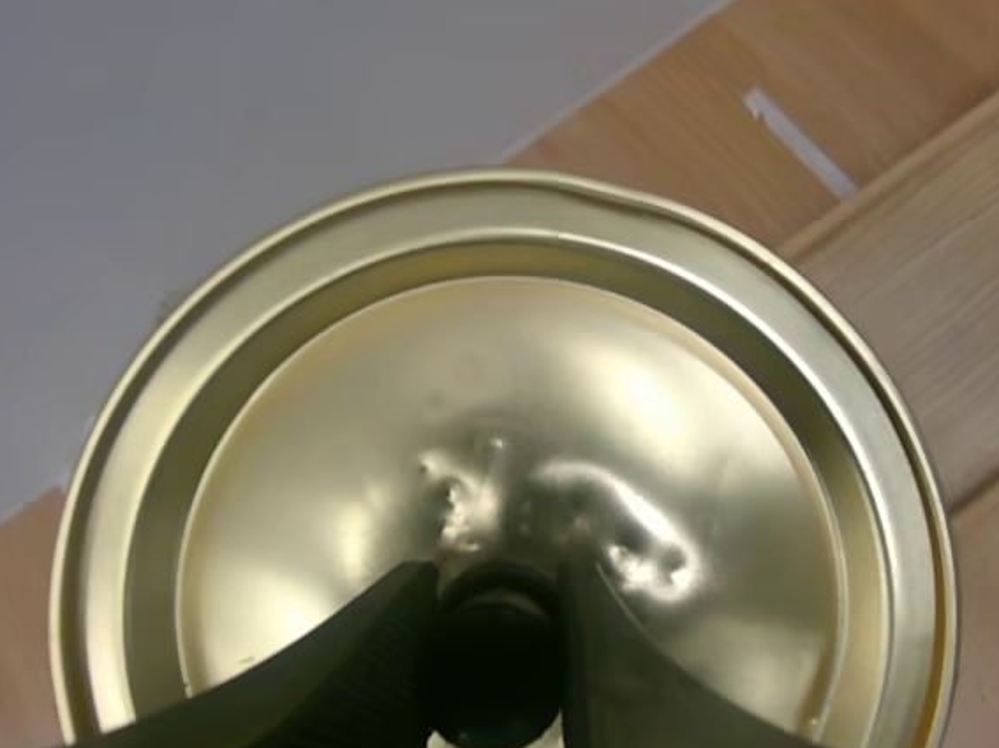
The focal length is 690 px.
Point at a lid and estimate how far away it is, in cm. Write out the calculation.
Position in the image: (466, 368)
Opposite edges: (93, 432), (945, 521)
Size in pixels = sqrt((945 - 93)^2 + (521 - 432)^2) = 857 px
Real size: about 16.1 cm
Distance = focal length * real size / size in pixels = 690 * 16.1 / 857 = 13.0 cm
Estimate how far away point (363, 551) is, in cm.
14.1
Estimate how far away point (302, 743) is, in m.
0.070
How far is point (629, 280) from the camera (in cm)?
13.4
